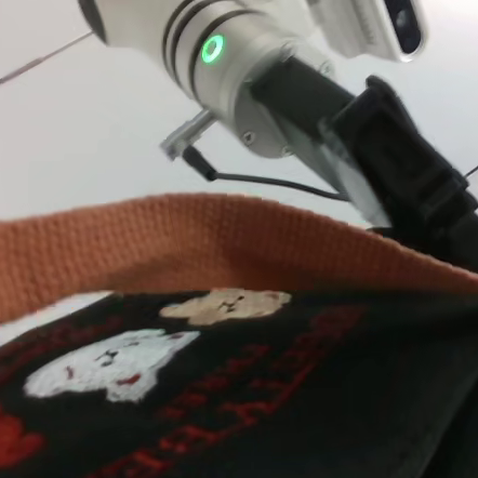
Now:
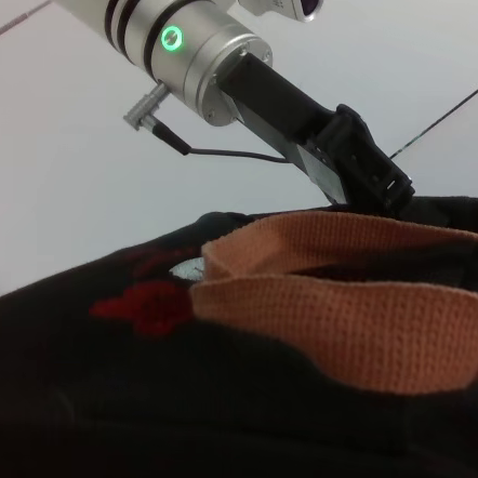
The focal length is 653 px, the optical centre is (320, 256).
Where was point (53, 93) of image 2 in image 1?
[63, 138]
